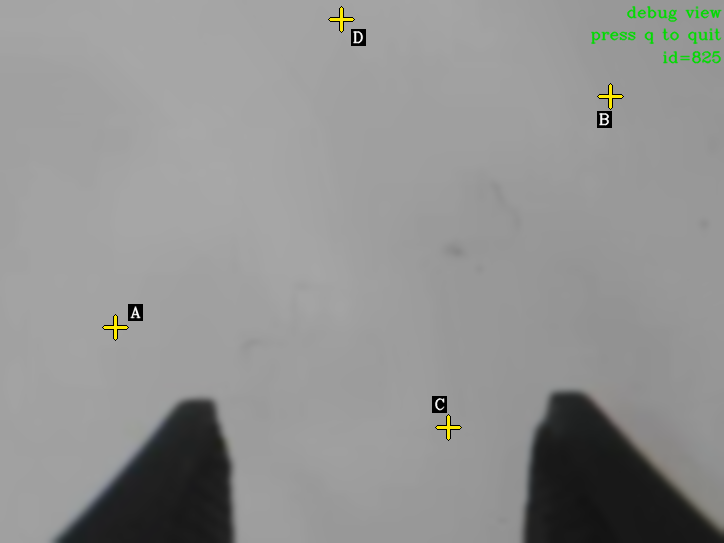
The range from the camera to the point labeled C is 31.0 cm.
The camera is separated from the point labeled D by 29.4 cm.
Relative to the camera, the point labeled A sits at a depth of 32.5 cm.
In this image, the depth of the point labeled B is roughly 28.3 cm.
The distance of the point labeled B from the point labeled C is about 10.0 cm.
